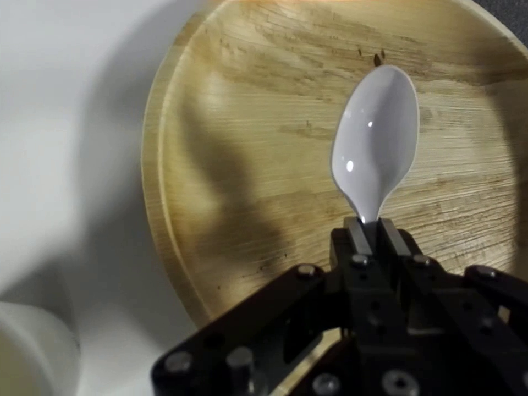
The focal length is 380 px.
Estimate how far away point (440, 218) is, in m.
0.225
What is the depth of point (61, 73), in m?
0.174
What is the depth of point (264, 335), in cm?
9.4
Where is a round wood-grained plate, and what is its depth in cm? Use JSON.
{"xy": [465, 131], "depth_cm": 24.3}
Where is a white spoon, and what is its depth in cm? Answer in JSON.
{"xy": [377, 129], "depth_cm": 16.8}
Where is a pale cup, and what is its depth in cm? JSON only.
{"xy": [55, 352], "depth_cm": 14.5}
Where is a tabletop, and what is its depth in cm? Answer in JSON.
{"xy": [14, 137], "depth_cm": 16.3}
